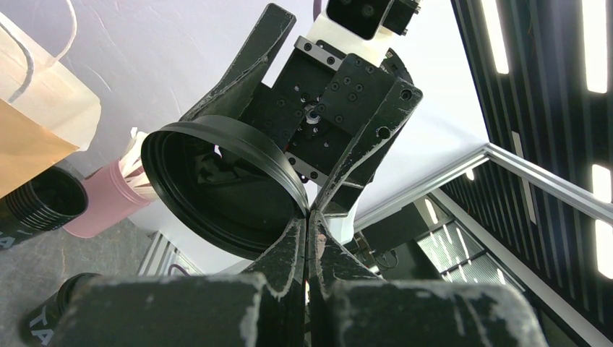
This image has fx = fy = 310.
i need the depth for the spot at pixel x=497, y=34
=> 226.8cm
What distance separates the spot at pixel x=577, y=131 from the camera?
=> 206.1cm
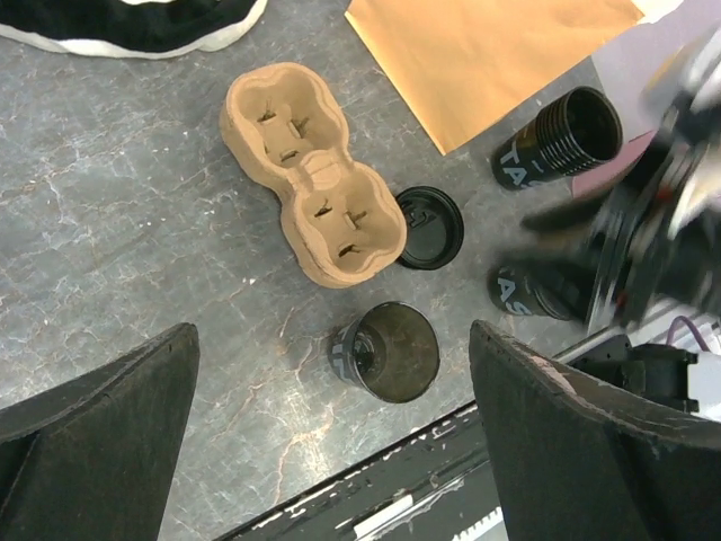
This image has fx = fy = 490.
i need the depth for the spot at pixel x=648, y=419
=> 7.9cm
What distance separates the spot at pixel x=664, y=440 from the camera?
=> 6.6cm
